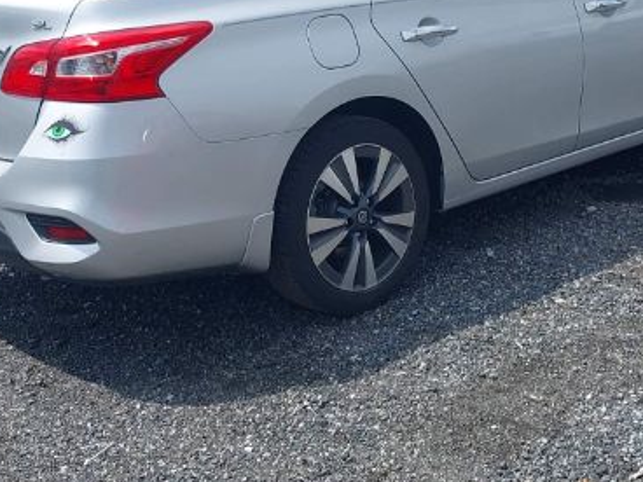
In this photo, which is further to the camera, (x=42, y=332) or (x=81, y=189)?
(x=42, y=332)

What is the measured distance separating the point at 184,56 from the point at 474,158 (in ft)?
4.52

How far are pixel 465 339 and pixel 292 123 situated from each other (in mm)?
964

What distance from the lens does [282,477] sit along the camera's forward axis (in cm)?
358

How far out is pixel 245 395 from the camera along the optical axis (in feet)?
13.3

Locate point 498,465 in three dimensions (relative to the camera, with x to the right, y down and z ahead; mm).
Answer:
(498, 627, 3532)

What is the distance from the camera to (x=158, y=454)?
3.75m

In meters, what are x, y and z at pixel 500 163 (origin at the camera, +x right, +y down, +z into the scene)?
(0.72, -0.31, 4.93)

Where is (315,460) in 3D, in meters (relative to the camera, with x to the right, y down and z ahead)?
(-0.02, 0.63, 3.65)

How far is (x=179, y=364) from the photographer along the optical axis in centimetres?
433

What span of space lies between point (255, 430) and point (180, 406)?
32 cm

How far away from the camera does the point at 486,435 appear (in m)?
3.70

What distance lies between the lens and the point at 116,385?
423cm

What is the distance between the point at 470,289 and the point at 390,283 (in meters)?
0.35

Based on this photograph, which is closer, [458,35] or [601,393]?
[601,393]

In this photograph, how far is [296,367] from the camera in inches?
166

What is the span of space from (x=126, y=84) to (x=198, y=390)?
103 cm

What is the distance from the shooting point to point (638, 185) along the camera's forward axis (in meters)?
5.87

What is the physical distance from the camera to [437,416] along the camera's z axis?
3839mm

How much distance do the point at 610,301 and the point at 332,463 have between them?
4.72ft
